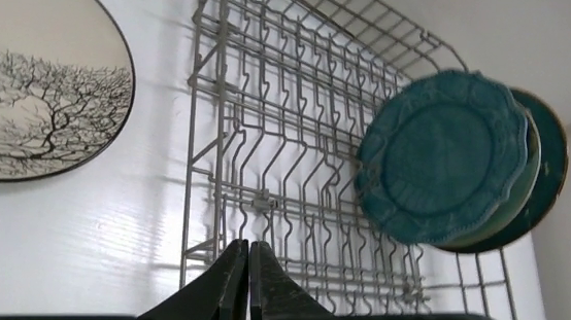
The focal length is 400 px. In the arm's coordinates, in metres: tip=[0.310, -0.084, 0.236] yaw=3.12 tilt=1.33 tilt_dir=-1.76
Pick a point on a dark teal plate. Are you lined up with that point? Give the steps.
Dark teal plate: at (550, 181)
Spot straight below the gripper: (108, 312)
Gap right in the picture ≈ 0.376 m
Gap up in the picture ≈ 0.132 m
Picture right, in the arm's axes = (cos(yaw), sin(yaw)) = (cos(3.12), sin(3.12)) = (-1.000, 0.022)
Picture up, in the arm's axes = (-sin(yaw), cos(yaw)) = (-0.022, -1.000)
Move = gap right × picture right + gap up × picture up = 0.376 × (-1.000, 0.022) + 0.132 × (-0.022, -1.000) = (-0.379, -0.124) m
Target = tip + move = (0.310, -0.084) + (-0.379, -0.124) = (-0.069, -0.208) m
Length of the move = √((-0.379)² + (-0.124)²) = 0.399 m
Lined up (within 0.02 m)? 0.399 ≥ 0.02, so no
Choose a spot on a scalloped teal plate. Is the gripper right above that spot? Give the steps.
Scalloped teal plate: at (442, 150)
Spot straight below the gripper: (108, 312)
Gap right in the picture ≈ 0.311 m
Gap up in the picture ≈ 0.183 m
Picture right, in the arm's axes = (cos(yaw), sin(yaw)) = (cos(3.12), sin(3.12)) = (-1.000, 0.022)
Picture up, in the arm's axes = (-sin(yaw), cos(yaw)) = (-0.022, -1.000)
Move = gap right × picture right + gap up × picture up = 0.311 × (-1.000, 0.022) + 0.183 × (-0.022, -1.000) = (-0.315, -0.176) m
Target = tip + move = (0.310, -0.084) + (-0.315, -0.176) = (-0.005, -0.260) m
Length of the move = √((-0.315)² + (-0.176)²) = 0.361 m
Lined up (within 0.02 m)? 0.361 ≥ 0.02, so no
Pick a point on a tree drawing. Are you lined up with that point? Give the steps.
Tree drawing: at (73, 107)
Spot straight below the gripper: (108, 312)
Gap right in the picture ≈ -0.056 m
Gap up in the picture ≈ 0.163 m
Picture right, in the arm's axes = (cos(yaw), sin(yaw)) = (cos(3.12), sin(3.12)) = (-1.000, 0.022)
Picture up, in the arm's axes = (-sin(yaw), cos(yaw)) = (-0.022, -1.000)
Move = gap right × picture right + gap up × picture up = -0.056 × (-1.000, 0.022) + 0.163 × (-0.022, -1.000) = (0.052, -0.164) m
Target = tip + move = (0.310, -0.084) + (0.052, -0.164) = (0.362, -0.248) m
Length of the move = √(0.052² + (-0.164)²) = 0.172 m
Lined up (within 0.02 m)? 0.172 ≥ 0.02, so no
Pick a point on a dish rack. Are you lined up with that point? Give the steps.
Dish rack: at (298, 61)
Spot straight below the gripper: (108, 312)
Gap right in the picture ≈ 0.194 m
Gap up in the picture ≈ 0.333 m
Picture right, in the arm's axes = (cos(yaw), sin(yaw)) = (cos(3.12), sin(3.12)) = (-1.000, 0.022)
Picture up, in the arm's axes = (-sin(yaw), cos(yaw)) = (-0.022, -1.000)
Move = gap right × picture right + gap up × picture up = 0.194 × (-1.000, 0.022) + 0.333 × (-0.022, -1.000) = (-0.201, -0.329) m
Target = tip + move = (0.310, -0.084) + (-0.201, -0.329) = (0.109, -0.413) m
Length of the move = √((-0.201)² + (-0.329)²) = 0.386 m
Lined up (within 0.02 m)? 0.386 ≥ 0.02, so no
